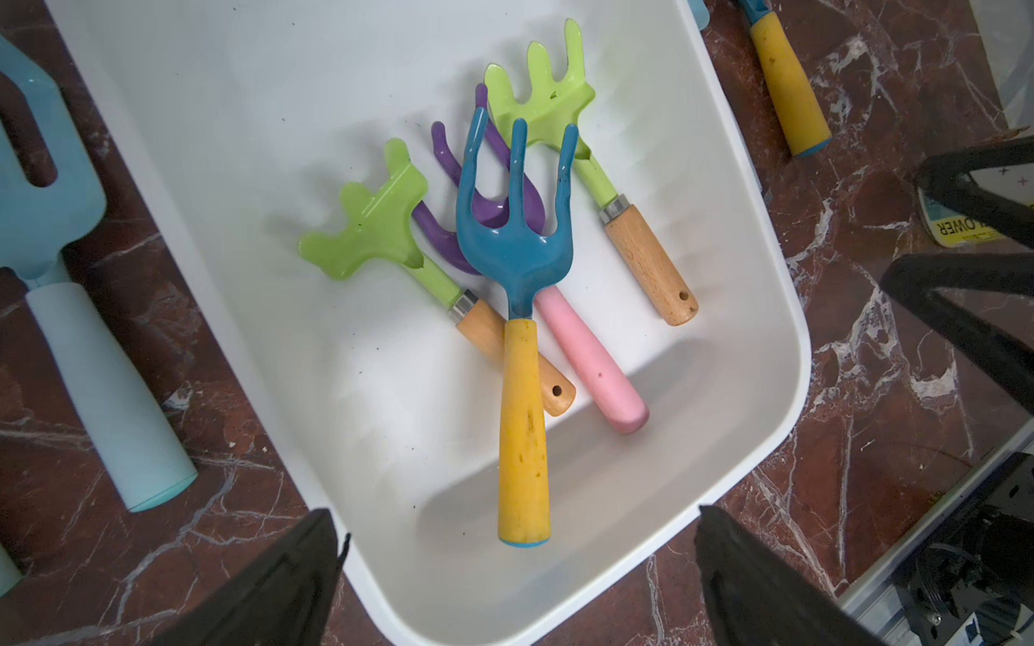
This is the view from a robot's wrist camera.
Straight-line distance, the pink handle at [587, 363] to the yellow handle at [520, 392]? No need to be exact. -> 2 inches
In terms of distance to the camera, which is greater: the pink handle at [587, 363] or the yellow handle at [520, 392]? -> the pink handle
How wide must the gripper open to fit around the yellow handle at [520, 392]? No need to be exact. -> 1 inch
